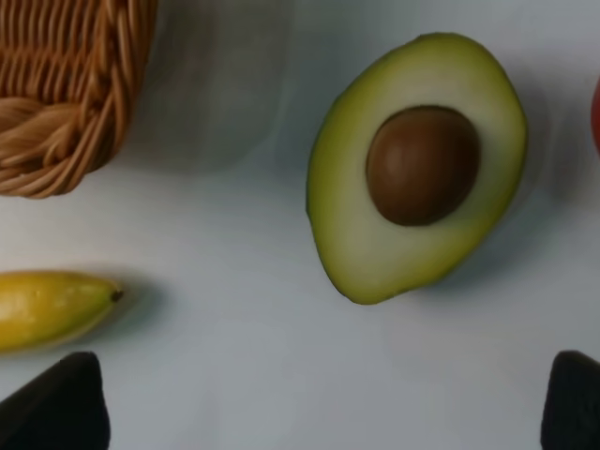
Q1. What's the distance from my viewpoint to the avocado at (x=417, y=158) (meters)? Roughly is fine.
A1. 0.17 m

Q2. Does the avocado at (x=417, y=158) measure wider than 0.2 m across?
A2. no

